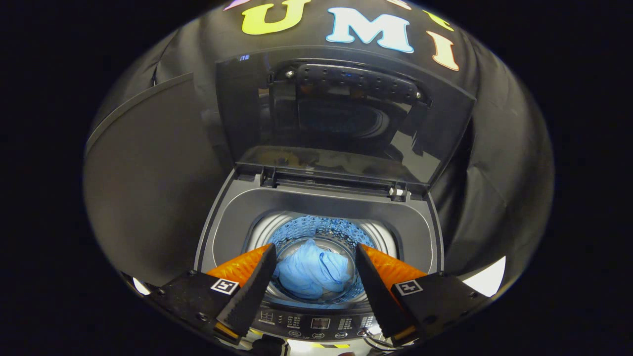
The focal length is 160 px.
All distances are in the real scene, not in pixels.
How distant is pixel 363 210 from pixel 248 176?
20.3 cm

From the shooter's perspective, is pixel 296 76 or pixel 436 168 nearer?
pixel 296 76

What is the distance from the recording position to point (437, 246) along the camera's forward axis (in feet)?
0.630

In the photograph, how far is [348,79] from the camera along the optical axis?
0.128 m

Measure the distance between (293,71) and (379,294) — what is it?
227 mm

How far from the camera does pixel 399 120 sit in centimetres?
16.2

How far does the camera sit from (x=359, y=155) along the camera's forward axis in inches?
8.51

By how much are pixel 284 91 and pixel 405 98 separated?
0.440 feet

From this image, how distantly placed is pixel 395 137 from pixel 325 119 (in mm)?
93

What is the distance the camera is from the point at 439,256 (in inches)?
7.01

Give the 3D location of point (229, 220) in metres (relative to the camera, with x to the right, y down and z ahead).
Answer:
(-0.137, 0.062, 0.211)

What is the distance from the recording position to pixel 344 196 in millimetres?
240

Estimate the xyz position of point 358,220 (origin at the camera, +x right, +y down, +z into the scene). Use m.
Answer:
(0.067, 0.070, 0.269)

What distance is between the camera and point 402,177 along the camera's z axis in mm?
236

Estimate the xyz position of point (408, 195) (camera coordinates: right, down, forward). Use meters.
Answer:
(0.151, 0.020, 0.247)

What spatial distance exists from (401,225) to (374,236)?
50 millimetres

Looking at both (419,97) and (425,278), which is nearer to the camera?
(425,278)

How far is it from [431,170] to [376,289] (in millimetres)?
226

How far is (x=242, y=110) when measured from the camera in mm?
169

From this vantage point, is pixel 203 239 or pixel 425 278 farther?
pixel 203 239

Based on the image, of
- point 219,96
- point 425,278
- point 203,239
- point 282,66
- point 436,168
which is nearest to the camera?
point 425,278

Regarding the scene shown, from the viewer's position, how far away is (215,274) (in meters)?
0.075

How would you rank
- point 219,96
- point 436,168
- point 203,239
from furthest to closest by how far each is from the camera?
1. point 436,168
2. point 203,239
3. point 219,96
